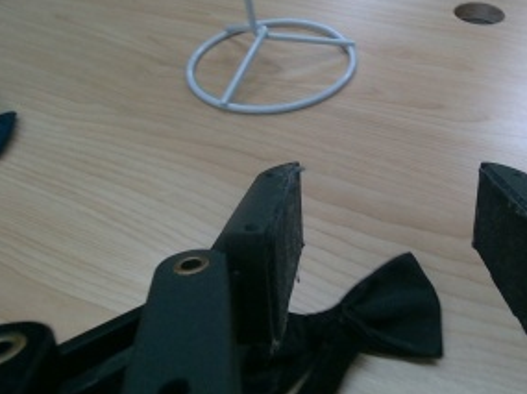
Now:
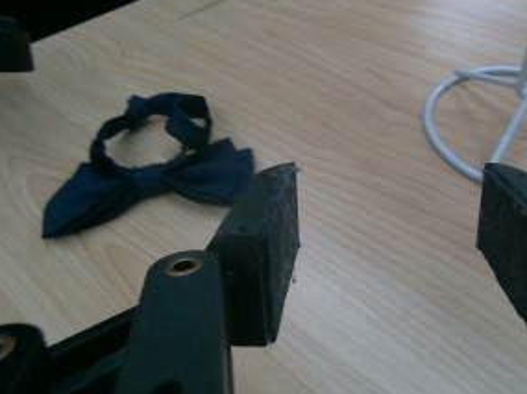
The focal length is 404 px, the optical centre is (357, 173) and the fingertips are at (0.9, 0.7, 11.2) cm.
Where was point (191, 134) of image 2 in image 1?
out of view
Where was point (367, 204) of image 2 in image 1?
[119, 140]
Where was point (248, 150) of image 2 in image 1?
[11, 114]
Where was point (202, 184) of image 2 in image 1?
out of view
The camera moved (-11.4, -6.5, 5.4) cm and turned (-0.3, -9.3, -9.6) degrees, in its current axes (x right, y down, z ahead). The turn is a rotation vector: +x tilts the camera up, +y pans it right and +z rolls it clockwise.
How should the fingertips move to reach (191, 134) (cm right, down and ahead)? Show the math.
In image 1: out of view, so can't triangulate
Depth by eye ≈ 24.8 cm
Right of the camera = (x − centre x) × depth ÷ focal length = (191 − 357) × 24.8 ÷ 404 = -10.2 cm
Down from the camera = (y − centre y) × depth ÷ focal length = (134 − 173) × 24.8 ÷ 404 = -2.4 cm
Offset = (right, down, depth) − fingertips = (-10.2, -2.4, 24.8) − (0.9, 0.7, 11.2) = (-11.1, -3.1, 13.6) cm
Between the fingers? no
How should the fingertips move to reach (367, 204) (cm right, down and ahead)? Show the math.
In image 1: (119, 140)
Lens distortion: small
With the camera's turn undone = (119, 140) rotated by (0.3, 9.3, 9.6) degrees = (208, 109)
Shift in x = 208 − 367 = -159 px
Pixels from centre = 208 − 357 = -149 px
Depth = (focal length × move right − pixels from centre × move ahead) ÷ shift = (404 × (-11.4) − (-149) × 5.4) ÷ (-159) = (-4605.6 − (-804.6)) ÷ (-159) = -3801 ÷ (-159) = 23.9 cm
Right of the camera = (x − centre x) × depth ÷ focal length = (367 − 357) × 23.9 ÷ 404 = 0.6 cm
Down from the camera = (y − centre y) × depth ÷ focal length = (204 − 173) × 23.9 ÷ 404 = 1.8 cm
Offset = (right, down, depth) − fingertips = (0.6, 1.8, 23.9) − (0.9, 0.7, 11.2) = (-0.3, 1.1, 12.7) cm
Between the fingers? no
